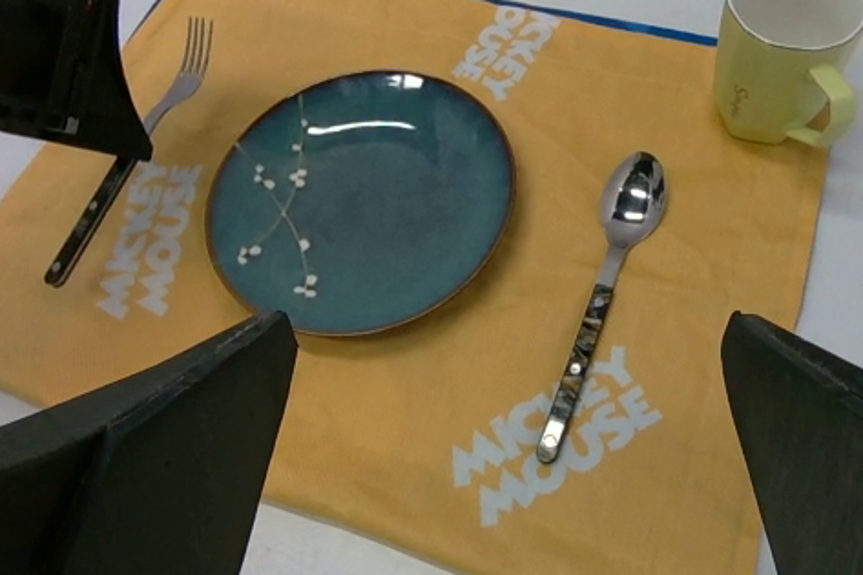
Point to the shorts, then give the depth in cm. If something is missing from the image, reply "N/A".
N/A
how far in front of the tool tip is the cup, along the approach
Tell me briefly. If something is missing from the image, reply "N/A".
Close to 26.4 centimeters.
